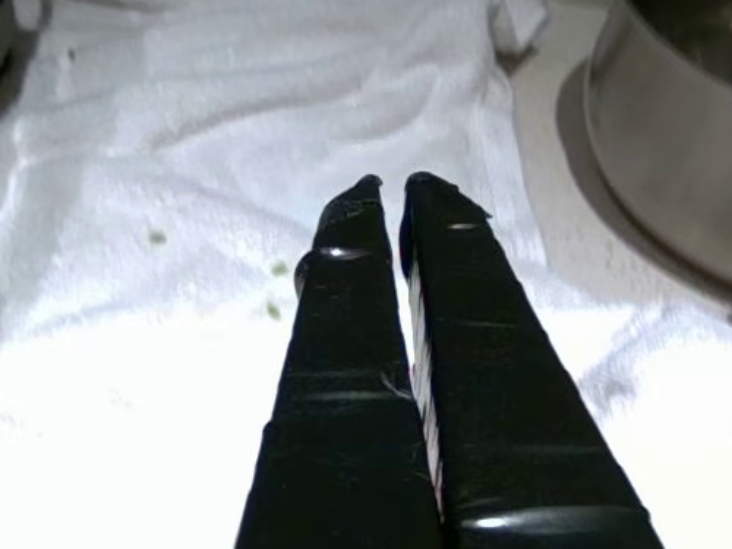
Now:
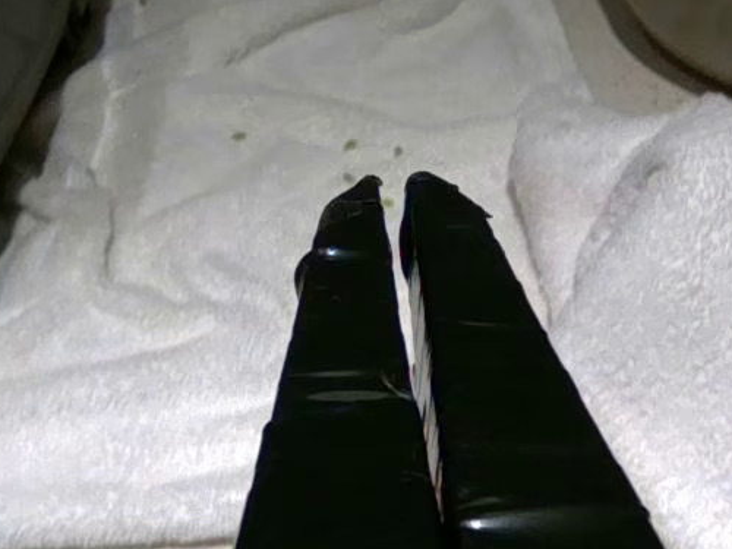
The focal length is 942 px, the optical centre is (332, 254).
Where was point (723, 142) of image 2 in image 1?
[698, 373]
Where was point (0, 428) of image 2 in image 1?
out of view
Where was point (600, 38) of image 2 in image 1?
[560, 182]
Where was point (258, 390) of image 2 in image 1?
out of view
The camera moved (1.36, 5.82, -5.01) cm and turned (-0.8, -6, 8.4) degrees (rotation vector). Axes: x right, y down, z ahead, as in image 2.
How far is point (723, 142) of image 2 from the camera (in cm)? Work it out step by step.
Same point in image 1: (698, 373)
Lens distortion: small
Without the rotation = (698, 373) rotated by (0.8, 6, -8.4) degrees = (829, 300)
Parallax in y = 300 − 142 = 158 px
Pixels from centre = 300 − 254 = 46 px
Depth = (focal length × move down − pixels from centre × move ahead) / parallax = (942 × 5.82 − 46 × (-5.01)) / 158 = (5482.44 − (-230.46)) / 158 = 5712.9 / 158 = 36.2 cm
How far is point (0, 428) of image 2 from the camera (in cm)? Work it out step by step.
Same point in image 1: out of view, so can't triangulate
Depth by eye ≈ 39.5 cm
